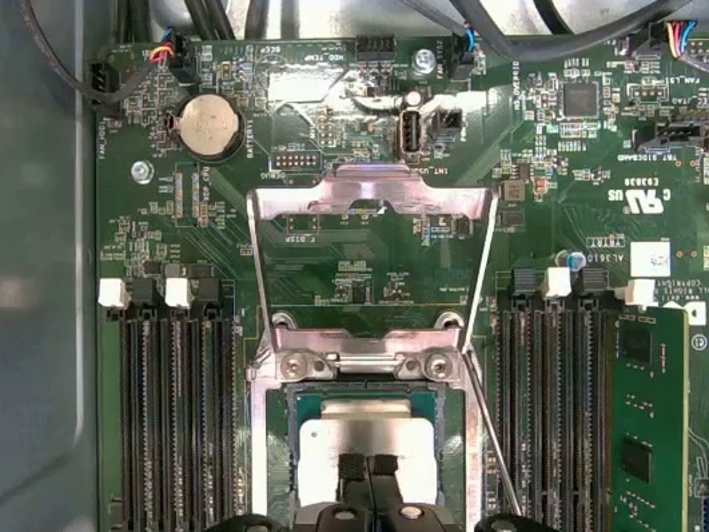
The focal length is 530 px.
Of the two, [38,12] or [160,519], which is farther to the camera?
[160,519]

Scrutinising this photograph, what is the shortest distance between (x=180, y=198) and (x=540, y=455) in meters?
0.145

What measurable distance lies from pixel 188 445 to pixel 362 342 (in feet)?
0.222

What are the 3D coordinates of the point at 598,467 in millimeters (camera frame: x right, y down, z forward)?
(79, 65, 171)

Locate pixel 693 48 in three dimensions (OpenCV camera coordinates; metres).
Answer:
(0.112, -0.072, 0.178)

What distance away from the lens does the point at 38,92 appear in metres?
0.147

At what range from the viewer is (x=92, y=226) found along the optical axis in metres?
0.175

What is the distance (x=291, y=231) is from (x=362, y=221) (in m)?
0.024

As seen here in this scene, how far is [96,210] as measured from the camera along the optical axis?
17.6 cm

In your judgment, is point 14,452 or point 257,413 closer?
point 14,452

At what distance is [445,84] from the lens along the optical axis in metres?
0.177

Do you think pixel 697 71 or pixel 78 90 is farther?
pixel 697 71

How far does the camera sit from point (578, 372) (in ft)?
0.564

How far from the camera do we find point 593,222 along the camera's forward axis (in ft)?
0.580

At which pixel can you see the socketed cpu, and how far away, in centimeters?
(326, 443), 16.5 centimeters

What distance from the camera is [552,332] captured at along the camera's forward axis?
0.566ft

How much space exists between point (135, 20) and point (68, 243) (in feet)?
0.285

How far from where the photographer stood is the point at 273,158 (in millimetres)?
176
